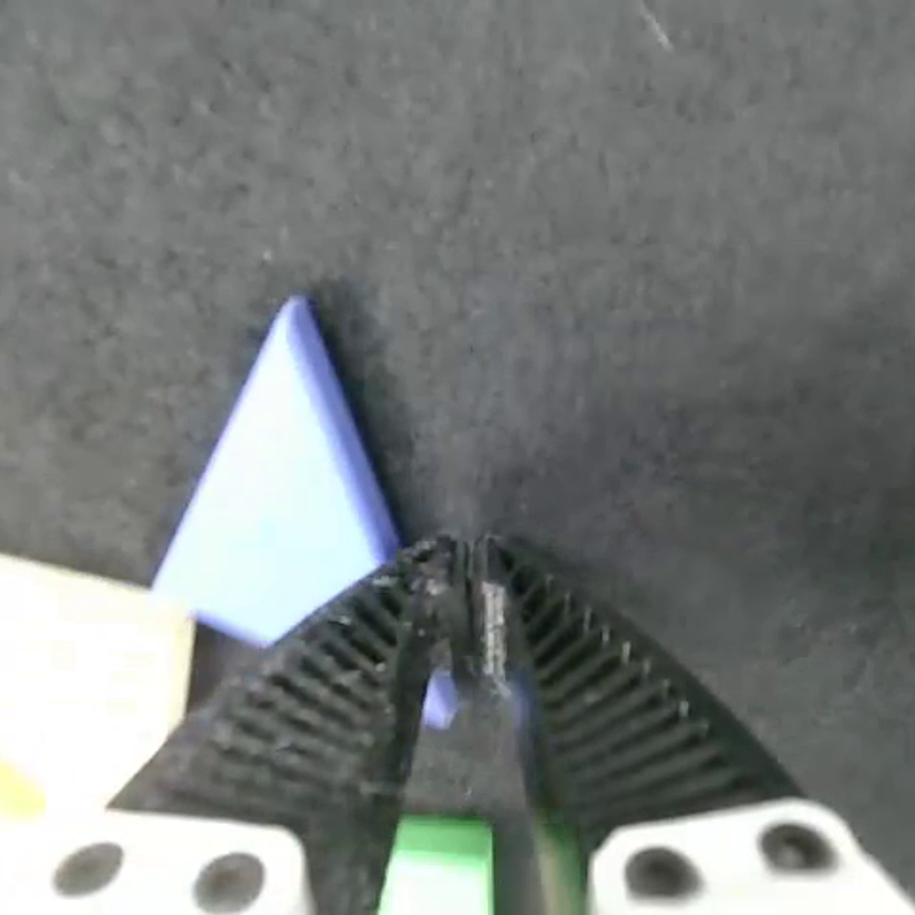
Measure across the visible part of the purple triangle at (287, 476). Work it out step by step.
Real size ~ 2.6 cm
Opposite edges: (218, 444), (391, 524)
Apparent size = sqrt((391 - 218)**2 + (524 - 444)**2) = 191 px
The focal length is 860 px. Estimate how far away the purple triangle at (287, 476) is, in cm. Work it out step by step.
Depth = focal length * real size / apparent size = 860 * 2.6 / 191 = 11.7 cm
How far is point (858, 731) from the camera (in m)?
0.139
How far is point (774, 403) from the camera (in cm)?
11.5
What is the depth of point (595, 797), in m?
0.083
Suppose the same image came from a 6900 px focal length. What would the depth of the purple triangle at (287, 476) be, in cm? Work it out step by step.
Depth = focal length * real size / apparent size = 6900 * 2.6 / 191 = 93.9 cm
